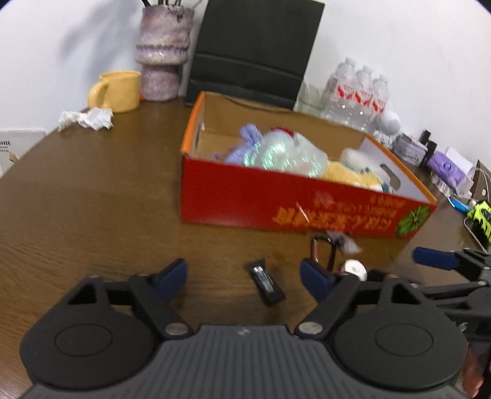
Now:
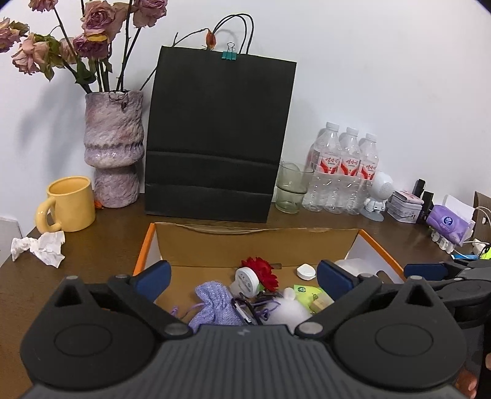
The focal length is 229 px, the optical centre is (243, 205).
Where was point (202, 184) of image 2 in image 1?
[238, 84]
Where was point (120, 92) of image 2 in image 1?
[178, 6]
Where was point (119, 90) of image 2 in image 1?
[177, 5]
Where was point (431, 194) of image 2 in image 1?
[435, 144]
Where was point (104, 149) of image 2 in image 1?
[156, 49]
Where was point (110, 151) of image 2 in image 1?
[162, 51]
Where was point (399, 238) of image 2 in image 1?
hidden
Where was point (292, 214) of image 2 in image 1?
hidden
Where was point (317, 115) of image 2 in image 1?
[338, 51]
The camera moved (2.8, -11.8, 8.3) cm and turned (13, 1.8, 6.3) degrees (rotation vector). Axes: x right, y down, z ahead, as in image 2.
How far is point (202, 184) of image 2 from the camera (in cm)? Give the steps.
Same point in image 1: (238, 84)
Lens distortion: too large to triangulate
Depth ≈ 43.5 cm
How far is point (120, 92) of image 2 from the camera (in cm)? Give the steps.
Same point in image 1: (178, 6)
Lens distortion: too large to triangulate
Depth ≈ 33.4 cm
